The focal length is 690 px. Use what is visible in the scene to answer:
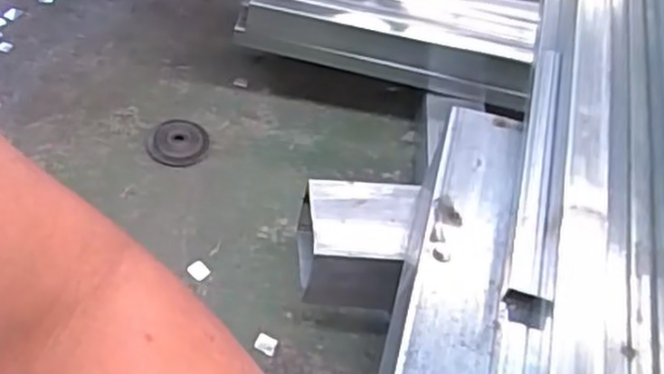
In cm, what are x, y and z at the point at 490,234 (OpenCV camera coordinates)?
(11.8, 3.6, 59.1)

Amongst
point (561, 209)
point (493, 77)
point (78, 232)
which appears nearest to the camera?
point (78, 232)

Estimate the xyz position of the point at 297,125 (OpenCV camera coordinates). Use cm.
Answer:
(-5.7, -9.2, 104.5)

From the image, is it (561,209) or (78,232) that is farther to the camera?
(561,209)

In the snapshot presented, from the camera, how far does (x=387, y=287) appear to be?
73.7 cm

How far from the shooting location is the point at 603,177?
540 mm

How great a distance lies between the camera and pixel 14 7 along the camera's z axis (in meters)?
1.138

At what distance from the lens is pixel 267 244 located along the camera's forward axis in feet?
2.969

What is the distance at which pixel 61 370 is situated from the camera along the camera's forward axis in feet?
0.783

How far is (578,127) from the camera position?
572 millimetres

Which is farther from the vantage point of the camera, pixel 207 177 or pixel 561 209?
pixel 207 177

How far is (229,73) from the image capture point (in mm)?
1109

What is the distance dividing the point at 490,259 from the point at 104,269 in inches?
15.10

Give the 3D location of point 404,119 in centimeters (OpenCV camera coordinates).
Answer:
(10.0, -10.2, 109.1)

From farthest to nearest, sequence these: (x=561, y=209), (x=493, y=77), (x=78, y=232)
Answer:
(x=493, y=77)
(x=561, y=209)
(x=78, y=232)

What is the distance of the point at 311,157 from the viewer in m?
1.017

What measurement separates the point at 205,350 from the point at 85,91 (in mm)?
875

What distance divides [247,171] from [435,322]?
0.504 meters

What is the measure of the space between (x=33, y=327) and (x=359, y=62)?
790mm

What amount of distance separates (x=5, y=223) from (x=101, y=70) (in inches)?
36.18

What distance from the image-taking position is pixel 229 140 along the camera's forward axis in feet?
3.341

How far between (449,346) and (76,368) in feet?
1.108
